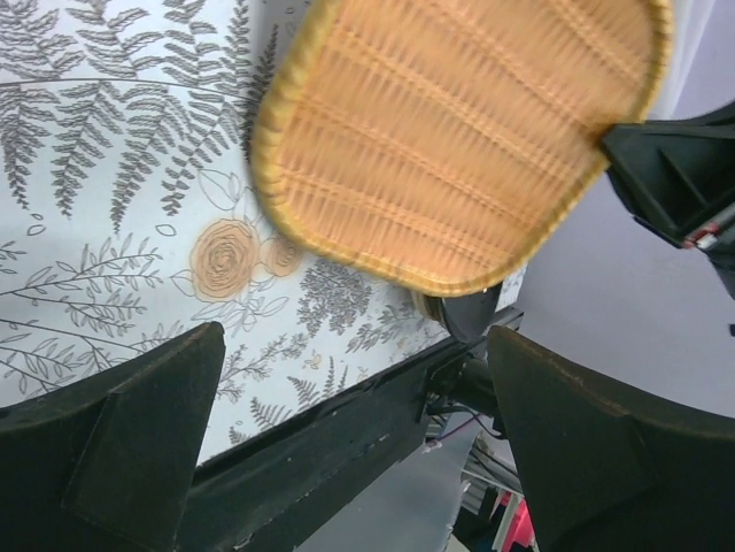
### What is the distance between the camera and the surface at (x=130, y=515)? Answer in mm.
Roughly 90 mm from the viewpoint.

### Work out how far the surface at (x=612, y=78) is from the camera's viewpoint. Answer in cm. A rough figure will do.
24 cm, roughly.

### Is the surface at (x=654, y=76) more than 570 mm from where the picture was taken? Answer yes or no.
No.

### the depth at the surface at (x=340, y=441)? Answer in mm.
It's about 373 mm away.

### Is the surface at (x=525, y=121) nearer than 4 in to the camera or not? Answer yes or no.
No.

